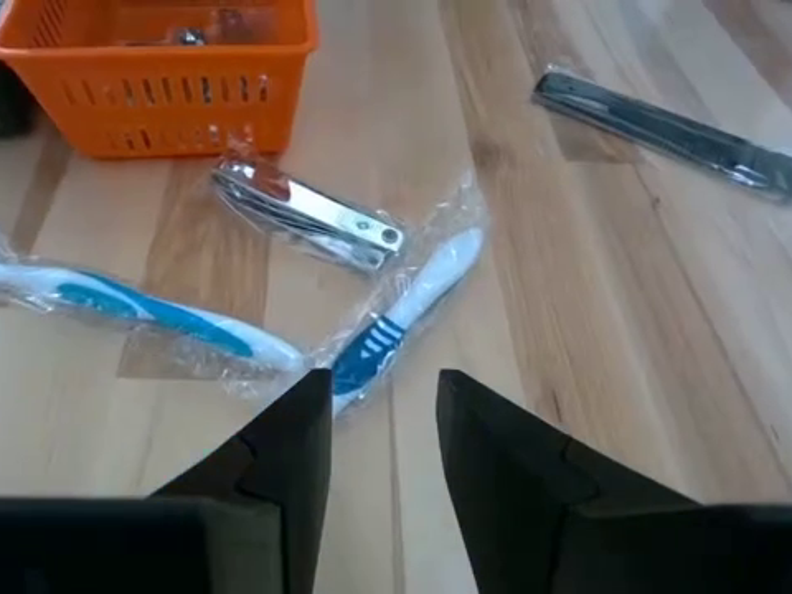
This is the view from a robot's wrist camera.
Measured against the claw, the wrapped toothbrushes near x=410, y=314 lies right.
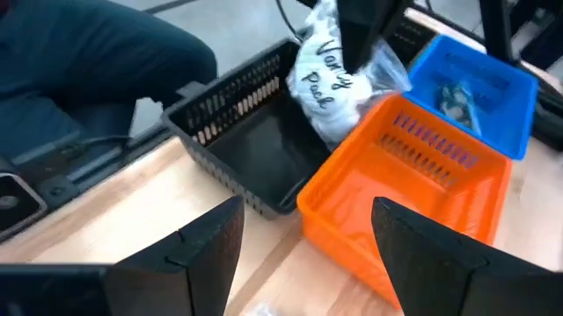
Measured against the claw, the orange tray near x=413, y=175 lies right.
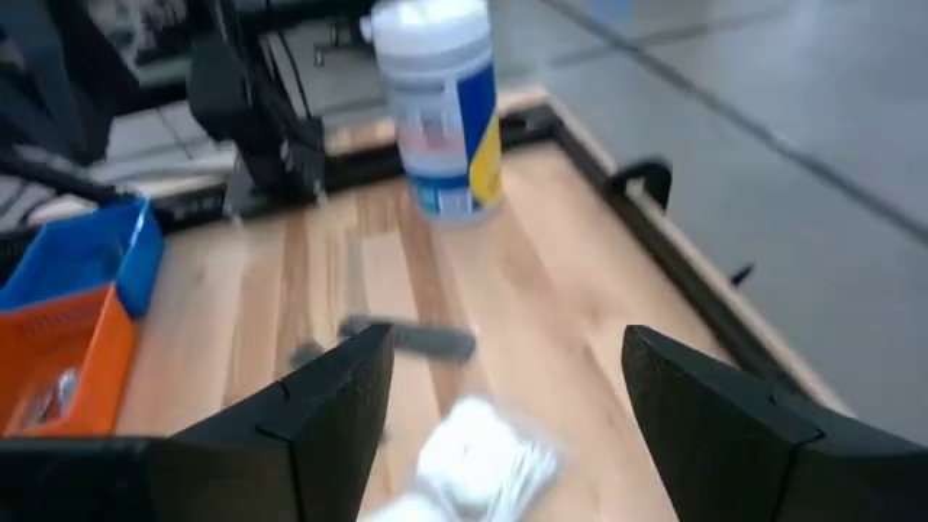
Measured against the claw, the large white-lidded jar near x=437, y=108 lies left.
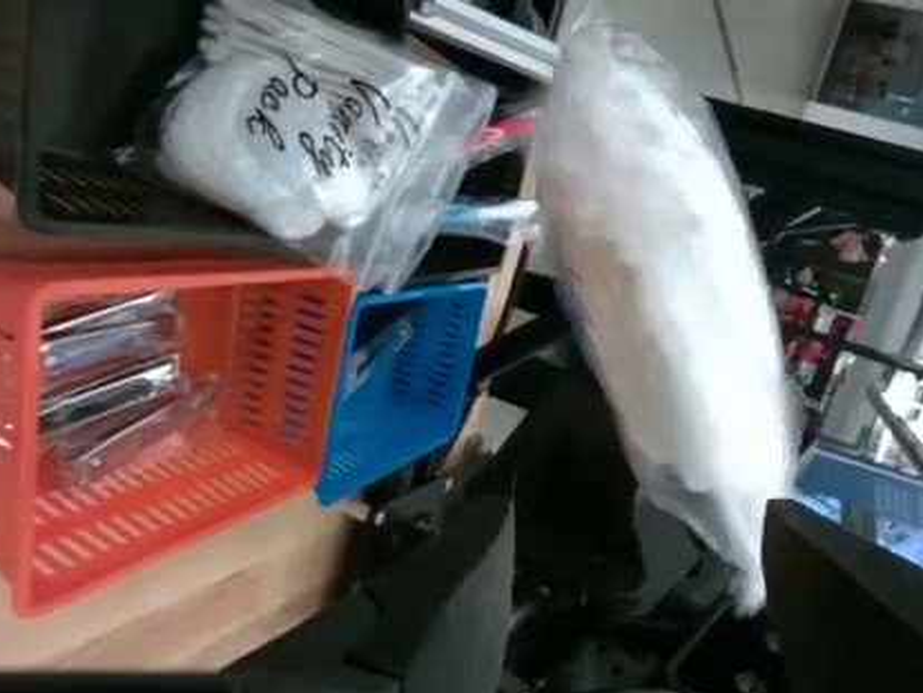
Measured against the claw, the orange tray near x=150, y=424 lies left.
